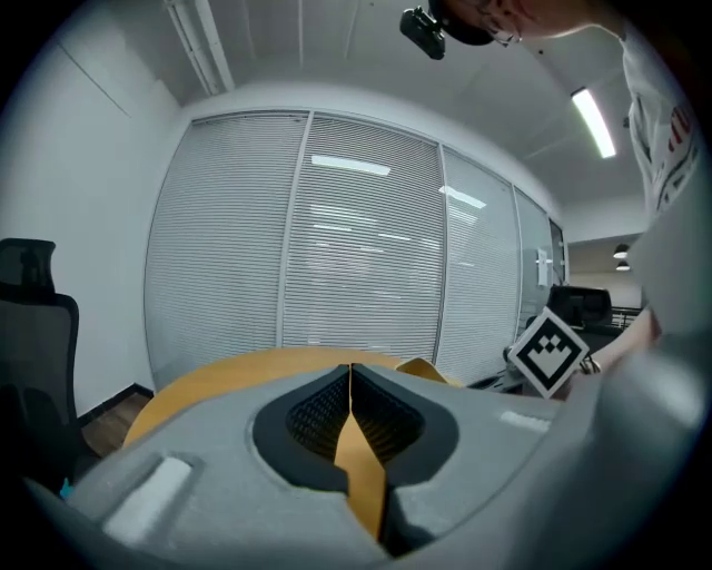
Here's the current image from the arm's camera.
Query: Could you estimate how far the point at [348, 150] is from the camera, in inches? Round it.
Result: 40 inches.
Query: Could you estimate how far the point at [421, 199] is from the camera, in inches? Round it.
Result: 44 inches.
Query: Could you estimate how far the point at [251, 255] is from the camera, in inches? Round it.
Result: 35 inches.
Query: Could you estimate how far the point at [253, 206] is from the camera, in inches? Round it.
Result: 35 inches.
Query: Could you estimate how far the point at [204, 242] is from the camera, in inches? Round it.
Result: 33 inches.
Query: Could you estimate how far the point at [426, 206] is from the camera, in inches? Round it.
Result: 44 inches.
